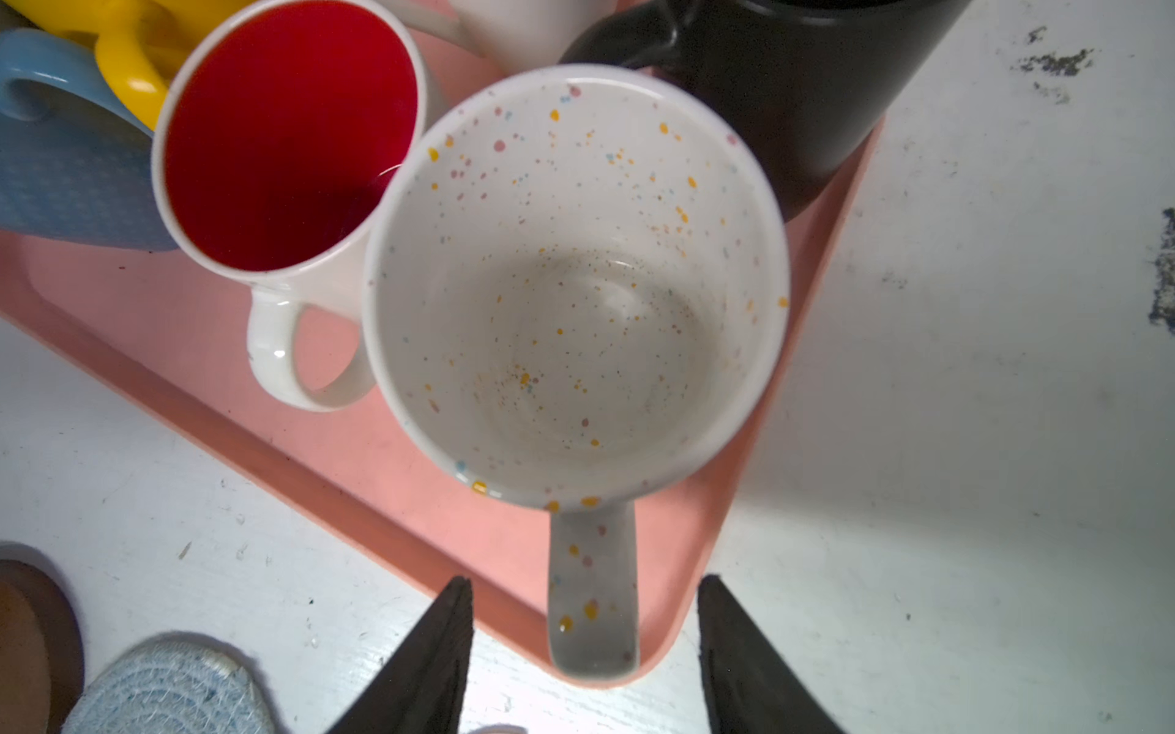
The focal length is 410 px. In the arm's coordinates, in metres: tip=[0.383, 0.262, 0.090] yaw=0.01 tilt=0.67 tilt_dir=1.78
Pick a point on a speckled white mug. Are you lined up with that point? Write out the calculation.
Speckled white mug: at (606, 200)
Spot straight below the gripper: (581, 596)
Error right in the image ≈ 0.006 m
Error up in the image ≈ 0.099 m
Image right, in the arm's axes = (cos(yaw), sin(yaw)) = (cos(0.01), sin(0.01)) = (1.000, 0.010)
Image up, in the arm's axes = (-sin(yaw), cos(yaw)) = (-0.010, 1.000)
Move = error right × image right + error up × image up = 0.006 × (1.000, 0.010) + 0.099 × (-0.010, 1.000) = (0.005, 0.099) m
Target = tip + move = (0.383, 0.262) + (0.005, 0.099) = (0.388, 0.361) m
Distance to move = √(0.005² + 0.099²) = 0.099 m
Lined up (within 0.02 m)? 0.099 ≥ 0.02, so no
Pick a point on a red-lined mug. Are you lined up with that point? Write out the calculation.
Red-lined mug: at (303, 100)
Spot straight below the gripper: (581, 596)
Error right in the image ≈ -0.098 m
Error up in the image ≈ 0.142 m
Image right, in the arm's axes = (cos(yaw), sin(yaw)) = (cos(0.01), sin(0.01)) = (1.000, 0.010)
Image up, in the arm's axes = (-sin(yaw), cos(yaw)) = (-0.010, 1.000)
Move = error right × image right + error up × image up = -0.098 × (1.000, 0.010) + 0.142 × (-0.010, 1.000) = (-0.099, 0.141) m
Target = tip + move = (0.383, 0.262) + (-0.099, 0.141) = (0.284, 0.403) m
Distance to move = √((-0.099)² + 0.141²) = 0.172 m
Lined up (within 0.02 m)? 0.172 ≥ 0.02, so no
